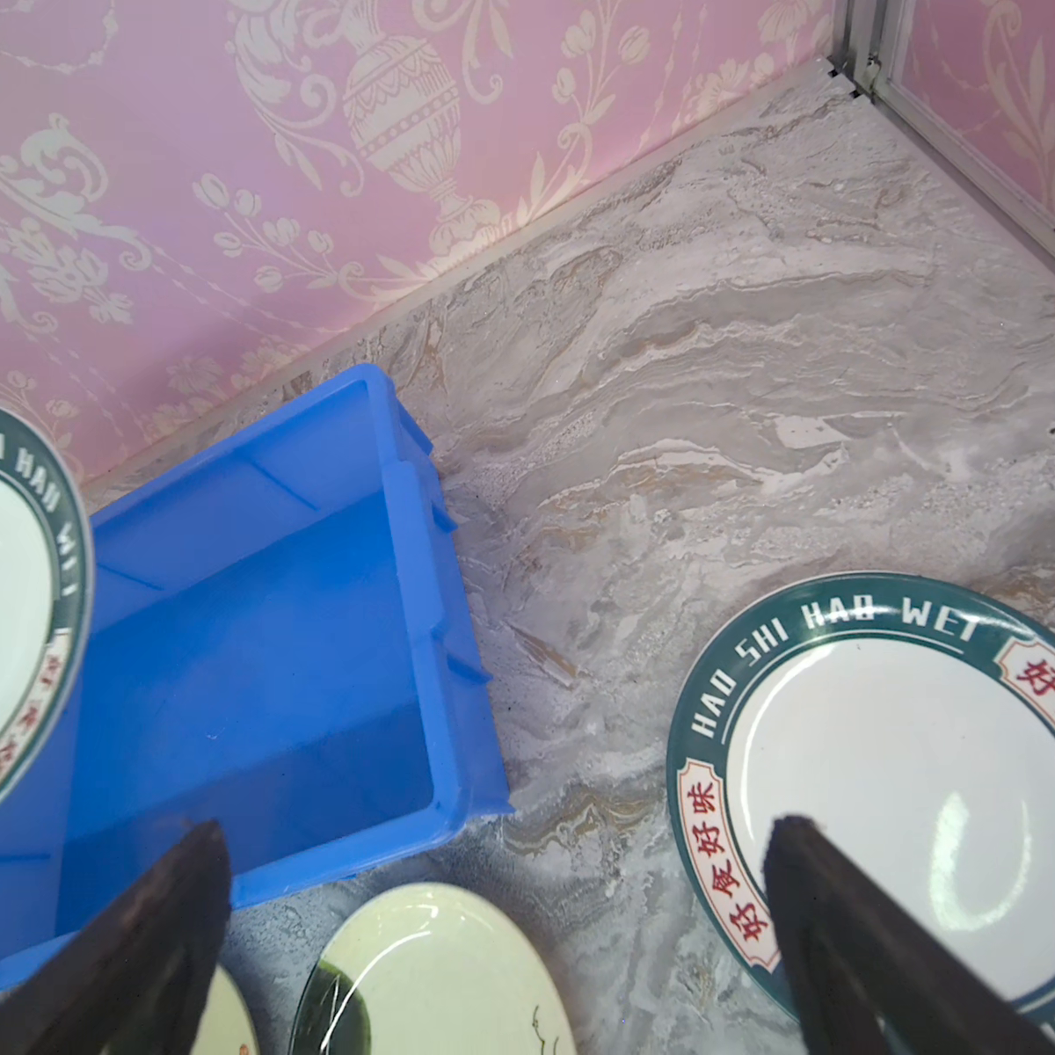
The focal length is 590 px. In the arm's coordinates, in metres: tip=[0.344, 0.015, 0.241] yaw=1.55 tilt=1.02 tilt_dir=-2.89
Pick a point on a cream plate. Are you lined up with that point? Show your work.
Cream plate: at (428, 979)
Where the gripper would land if lowered vertically: (671, 853)
Gap right in the image ≈ -0.131 m
Gap up in the image ≈ -0.053 m
Image right, in the arm's axes = (cos(yaw), sin(yaw)) = (cos(1.55), sin(1.55)) = (0.021, 1.000)
Image up, in the arm's axes = (-sin(yaw), cos(yaw)) = (-1.000, 0.021)
Move = gap right × image right + gap up × image up = -0.131 × (0.021, 1.000) + (-0.053) × (-1.000, 0.021) = (0.050, -0.132) m
Goal = tip + move = (0.344, 0.015) + (0.050, -0.132) = (0.394, -0.117) m
Length of the move = √(0.050² + (-0.132)²) = 0.141 m
Lined up (within 0.02 m)? 0.141 ≥ 0.02, so no
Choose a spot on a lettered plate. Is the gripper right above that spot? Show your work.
Lettered plate: at (885, 709)
Where the gripper would land if lowered vertically: (671, 853)
Gap right in the image ≈ 0.102 m
Gap up in the image ≈ 0.053 m
Image right, in the arm's axes = (cos(yaw), sin(yaw)) = (cos(1.55), sin(1.55)) = (0.021, 1.000)
Image up, in the arm's axes = (-sin(yaw), cos(yaw)) = (-1.000, 0.021)
Move = gap right × image right + gap up × image up = 0.102 × (0.021, 1.000) + 0.053 × (-1.000, 0.021) = (-0.051, 0.103) m
Goal = tip + move = (0.344, 0.015) + (-0.051, 0.103) = (0.293, 0.118) m
Length of the move = √((-0.051)² + 0.103²) = 0.115 m
Lined up (within 0.02 m)? 0.115 ≥ 0.02, so no
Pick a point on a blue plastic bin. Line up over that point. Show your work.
Blue plastic bin: at (281, 701)
Where the gripper would land if lowered vertically: (671, 853)
Gap right in the image ≈ -0.239 m
Gap up in the image ≈ 0.084 m
Image right, in the arm's axes = (cos(yaw), sin(yaw)) = (cos(1.55), sin(1.55)) = (0.021, 1.000)
Image up, in the arm's axes = (-sin(yaw), cos(yaw)) = (-1.000, 0.021)
Move = gap right × image right + gap up × image up = -0.239 × (0.021, 1.000) + 0.084 × (-1.000, 0.021) = (-0.089, -0.237) m
Goal = tip + move = (0.344, 0.015) + (-0.089, -0.237) = (0.255, -0.222) m
Length of the move = √((-0.089)² + (-0.237)²) = 0.253 m
Lined up to begin with (within 0.02 m)? 0.253 ≥ 0.02, so no
